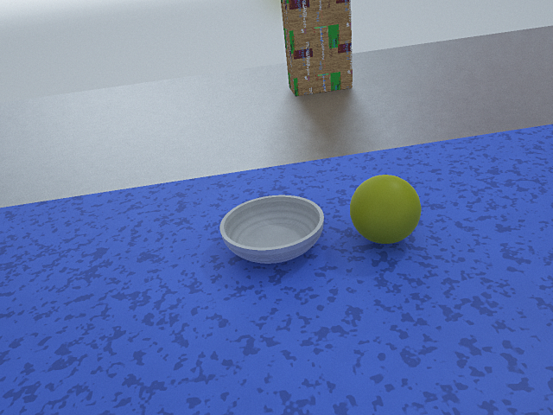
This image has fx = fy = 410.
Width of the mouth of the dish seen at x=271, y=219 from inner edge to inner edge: 82 mm
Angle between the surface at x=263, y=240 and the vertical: 90 degrees
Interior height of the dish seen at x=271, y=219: 22 mm
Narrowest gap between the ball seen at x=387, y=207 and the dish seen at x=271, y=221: 22 mm
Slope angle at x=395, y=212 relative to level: 65 degrees
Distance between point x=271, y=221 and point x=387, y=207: 118 mm
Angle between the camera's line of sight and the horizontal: 29 degrees
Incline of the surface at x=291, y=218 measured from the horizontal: 44 degrees
